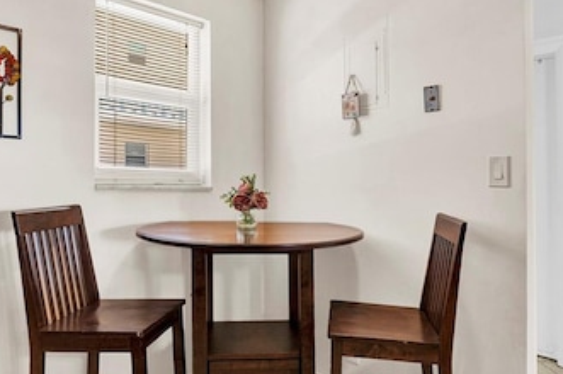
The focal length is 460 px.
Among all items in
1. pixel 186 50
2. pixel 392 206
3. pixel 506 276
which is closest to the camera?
pixel 506 276

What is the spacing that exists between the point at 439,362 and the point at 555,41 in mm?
2501

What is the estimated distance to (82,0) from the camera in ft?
7.26

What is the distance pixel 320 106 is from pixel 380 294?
3.61 feet

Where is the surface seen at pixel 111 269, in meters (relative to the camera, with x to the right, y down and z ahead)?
(-0.84, 0.41, 2.30)

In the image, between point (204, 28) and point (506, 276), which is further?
point (204, 28)

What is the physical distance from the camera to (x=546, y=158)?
3136 millimetres

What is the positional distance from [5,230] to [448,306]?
5.93ft

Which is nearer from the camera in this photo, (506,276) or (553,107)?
(506,276)

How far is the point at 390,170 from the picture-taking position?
2.30 metres

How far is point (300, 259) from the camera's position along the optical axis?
1953 mm

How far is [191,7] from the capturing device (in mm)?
2632

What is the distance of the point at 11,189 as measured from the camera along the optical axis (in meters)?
1.98

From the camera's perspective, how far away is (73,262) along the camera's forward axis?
6.52ft

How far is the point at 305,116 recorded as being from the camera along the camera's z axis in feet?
9.01

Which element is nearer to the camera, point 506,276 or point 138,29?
point 506,276

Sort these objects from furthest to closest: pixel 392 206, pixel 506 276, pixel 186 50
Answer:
pixel 186 50
pixel 392 206
pixel 506 276

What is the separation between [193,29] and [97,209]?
1204 mm

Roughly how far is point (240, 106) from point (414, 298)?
1.52 meters

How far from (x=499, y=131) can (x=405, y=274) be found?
0.80 meters

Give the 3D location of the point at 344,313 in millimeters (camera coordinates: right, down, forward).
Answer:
(265, 531, 1919)

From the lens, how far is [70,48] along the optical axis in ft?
7.13

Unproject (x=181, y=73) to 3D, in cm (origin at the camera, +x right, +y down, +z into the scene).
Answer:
(-58, -66, 270)
